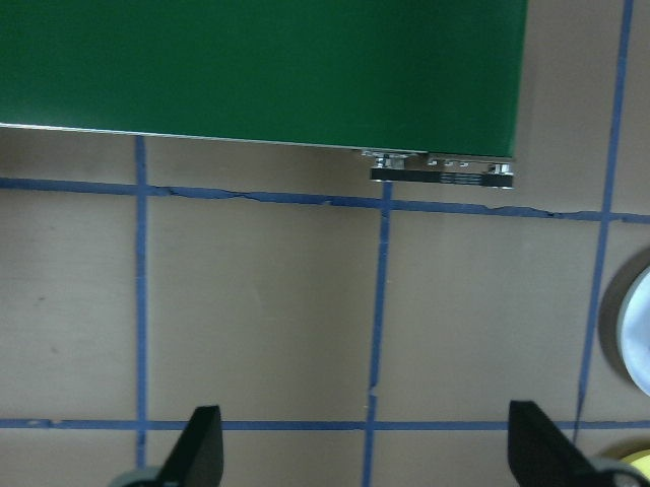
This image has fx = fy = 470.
1. How far away from the viewer does the spot at (x=185, y=423) sit?
0.490m
2. Work out how far the spot at (x=185, y=423) is from the spot at (x=60, y=181).
0.272m
3. whether the spot at (x=70, y=127) is farther from the viewer than the spot at (x=60, y=181)
True or false?
False
4. Camera-to-spot at (x=343, y=386) range?
0.503m
5. Camera-to-spot at (x=205, y=369) range?
0.484m
